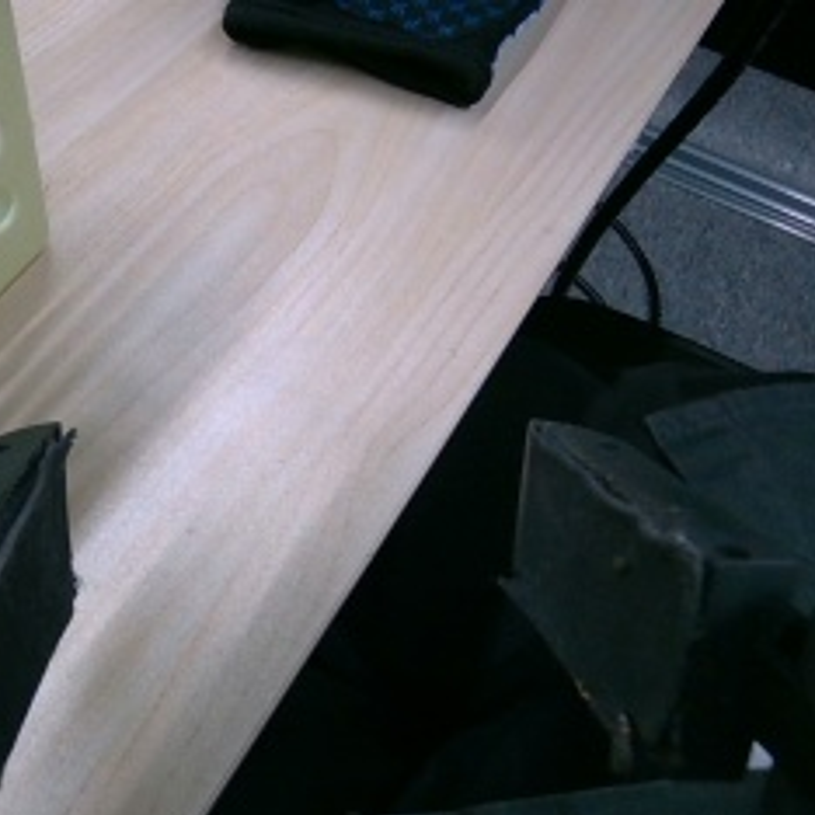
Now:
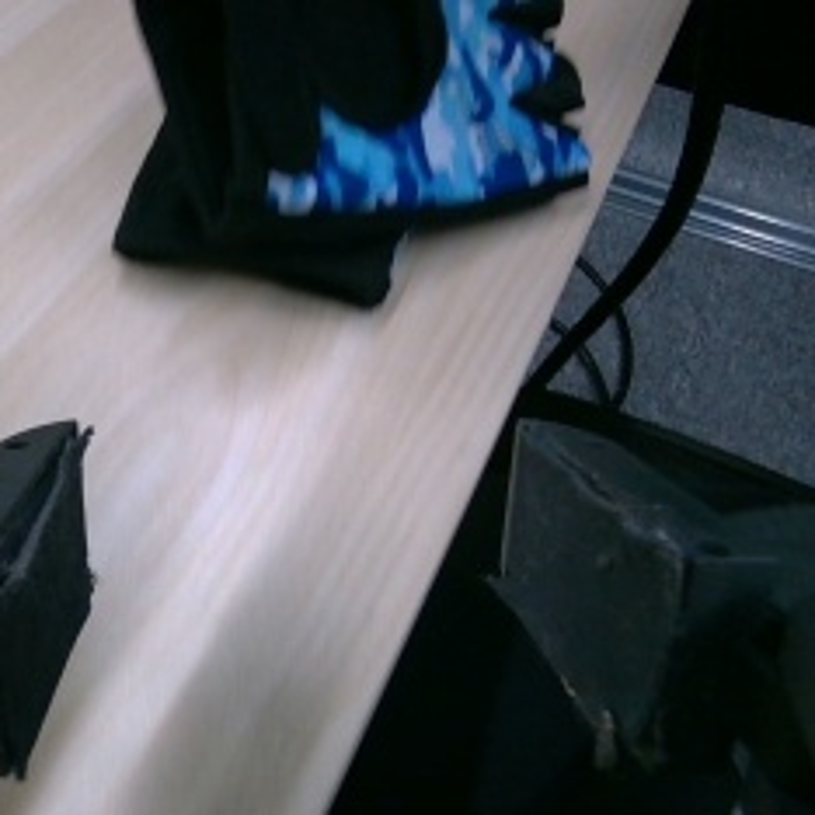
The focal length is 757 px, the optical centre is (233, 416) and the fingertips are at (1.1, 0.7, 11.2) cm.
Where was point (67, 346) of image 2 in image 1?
[170, 111]
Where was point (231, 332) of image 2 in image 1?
[332, 111]
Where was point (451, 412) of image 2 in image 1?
[539, 199]
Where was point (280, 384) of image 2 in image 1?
[376, 159]
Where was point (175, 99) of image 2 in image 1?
out of view
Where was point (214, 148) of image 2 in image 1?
out of view
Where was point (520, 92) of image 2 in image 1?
out of view
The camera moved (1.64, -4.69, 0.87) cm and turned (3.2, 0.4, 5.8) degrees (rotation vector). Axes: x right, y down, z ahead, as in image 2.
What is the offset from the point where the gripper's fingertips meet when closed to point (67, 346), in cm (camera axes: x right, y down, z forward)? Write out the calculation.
Same point in image 1: (170, 111)
Lens distortion: small
Corrected for the turn = (170, 111) rotated by (-3.2, -0.4, -5.8) degrees = (138, 167)
Disparity in y = 167 - 346 = -179 px
Pixels from centre = 167 - 416 = -249 px
Depth = (focal length * move down - pixels from centre * move ahead) / disparity = (757 * (-4.69) - (-249) * 0.87) / (-179) = (-3550.33 - (-216.63)) / (-179) = -3333.7 / (-179) = 18.6 cm
Right of the camera = (x - centre x) * depth / focal length = (67 - 233) * 18.6 / 757 = -4.1 cm
Down from the camera = (y - centre y) * depth / focal length = (346 - 416) * 18.6 / 757 = -1.7 cm
Offset = (right, down, depth) - fingertips = (-4.1, -1.7, 18.6) - (1.1, 0.7, 11.2) = (-5.2, -2.4, 7.4) cm
Would the fingertips close on that exact spot? no
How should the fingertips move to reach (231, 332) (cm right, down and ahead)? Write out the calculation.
Same point in image 1: (332, 111)
Lens distortion: small
Corrected for the turn = (332, 111) rotated by (-3.2, -0.4, -5.8) degrees = (296, 151)
Disparity in y = 151 - 332 = -181 px
Pixels from centre = 151 - 416 = -265 px
Depth = (focal length * move down - pixels from centre * move ahead) / disparity = (757 * (-4.69) - (-265) * 0.87) / (-181) = (-3550.33 - (-230.55)) / (-181) = -3319.78 / (-181) = 18.3 cm
Right of the camera = (x - centre x) * depth / focal length = (231 - 233) * 18.3 / 757 = 0.0 cm
Down from the camera = (y - centre y) * depth / focal length = (332 - 416) * 18.3 / 757 = -2.0 cm
Offset = (right, down, depth) - fingertips = (0.0, -2.0, 18.3) - (1.1, 0.7, 11.2) = (-1.1, -2.7, 7.1) cm
Would the fingertips close on that exact spot? no
